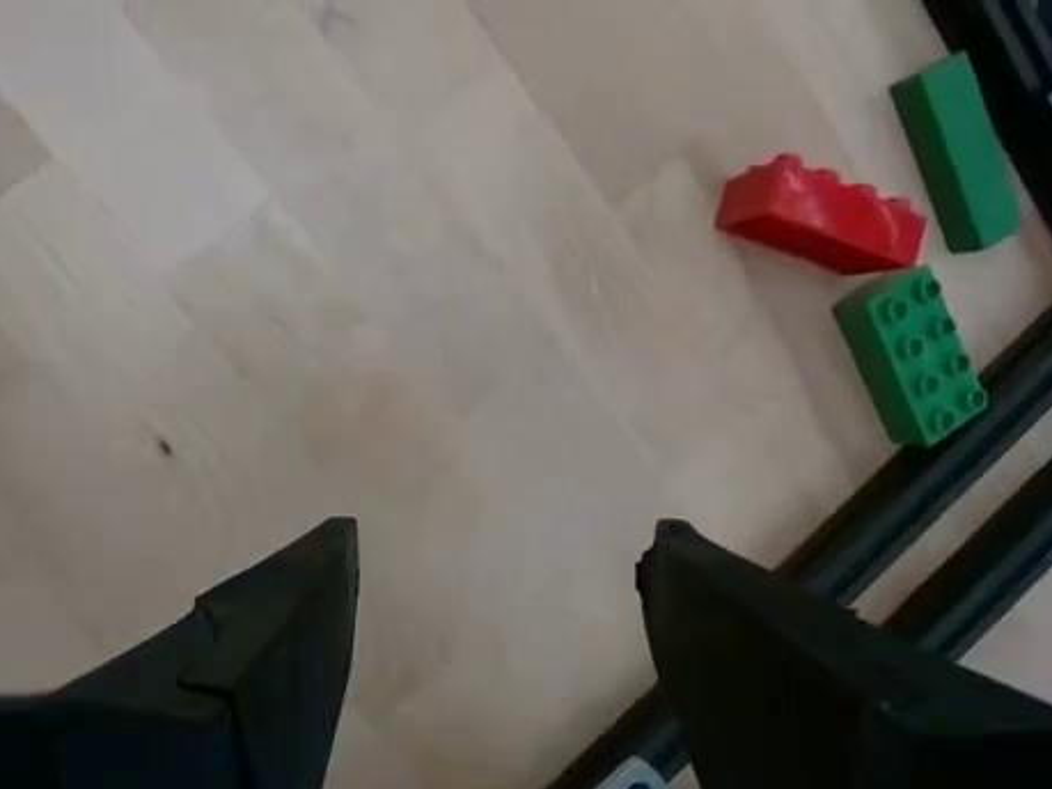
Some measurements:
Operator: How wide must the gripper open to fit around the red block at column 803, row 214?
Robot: 0.031 meters
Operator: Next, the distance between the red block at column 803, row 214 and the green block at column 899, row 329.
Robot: 0.066 meters
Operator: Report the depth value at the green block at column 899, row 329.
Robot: 0.280 meters
